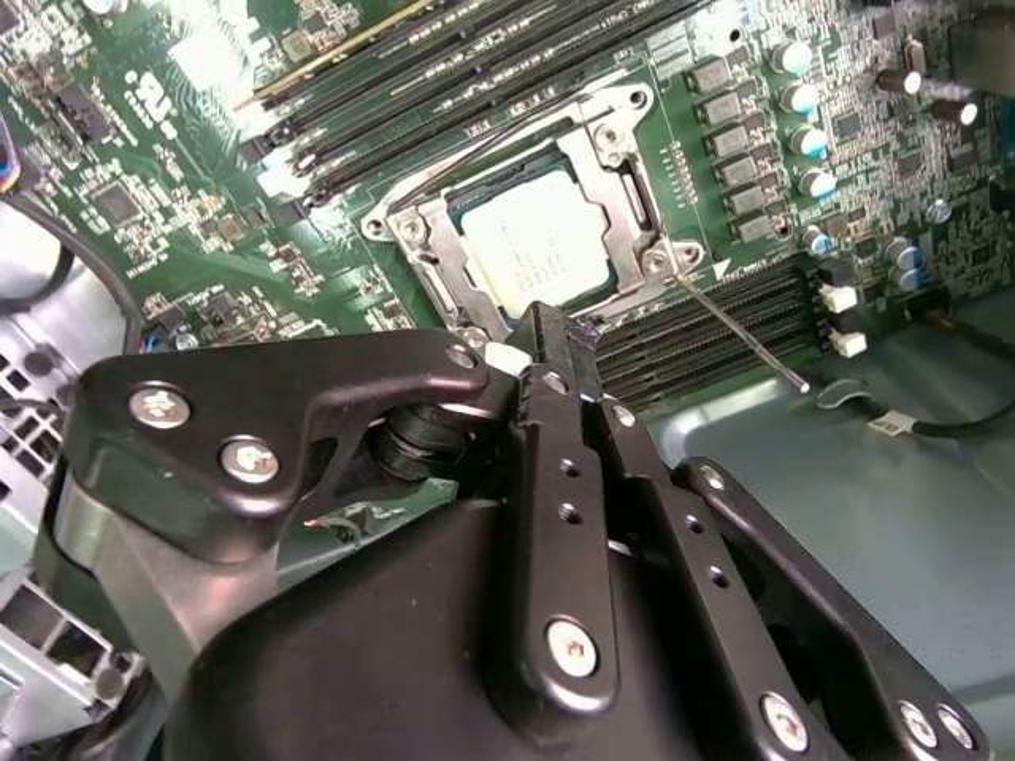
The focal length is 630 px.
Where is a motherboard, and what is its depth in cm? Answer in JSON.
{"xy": [287, 170], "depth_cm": 18.9}
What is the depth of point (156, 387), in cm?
7.3
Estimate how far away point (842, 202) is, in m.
0.211
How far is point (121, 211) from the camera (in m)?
0.210
